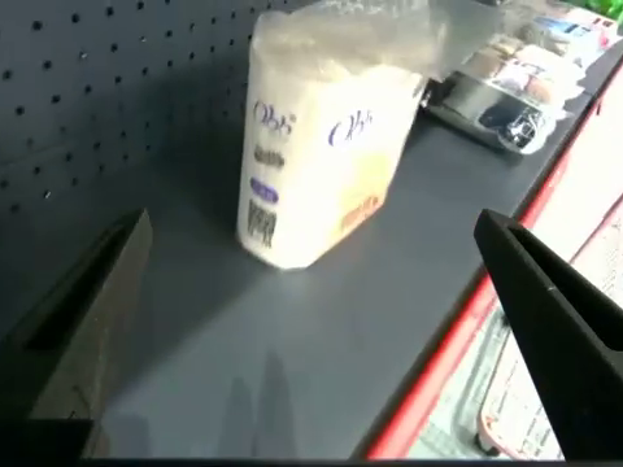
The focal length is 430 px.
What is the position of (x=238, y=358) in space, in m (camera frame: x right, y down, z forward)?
(-0.048, 0.083, 0.274)

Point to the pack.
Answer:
(317, 143)

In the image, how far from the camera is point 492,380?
1.353 metres

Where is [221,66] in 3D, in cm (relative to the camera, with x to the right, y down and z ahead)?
(-8.8, -16.2, 40.9)

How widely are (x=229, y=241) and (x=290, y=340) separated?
0.101 m

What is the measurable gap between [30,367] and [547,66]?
79.5cm

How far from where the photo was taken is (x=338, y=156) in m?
0.269

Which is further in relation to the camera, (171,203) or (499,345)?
(499,345)

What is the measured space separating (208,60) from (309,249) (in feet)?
0.684

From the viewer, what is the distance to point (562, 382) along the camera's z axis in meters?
0.091

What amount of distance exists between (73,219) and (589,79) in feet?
2.640

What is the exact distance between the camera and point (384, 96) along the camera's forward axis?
0.895 feet

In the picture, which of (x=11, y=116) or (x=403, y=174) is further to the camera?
(x=403, y=174)

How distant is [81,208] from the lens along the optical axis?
0.338 metres

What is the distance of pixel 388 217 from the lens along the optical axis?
0.403 meters

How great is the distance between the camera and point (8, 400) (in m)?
0.064

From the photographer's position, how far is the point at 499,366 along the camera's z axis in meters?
1.382

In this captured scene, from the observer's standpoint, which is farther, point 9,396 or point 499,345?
point 499,345
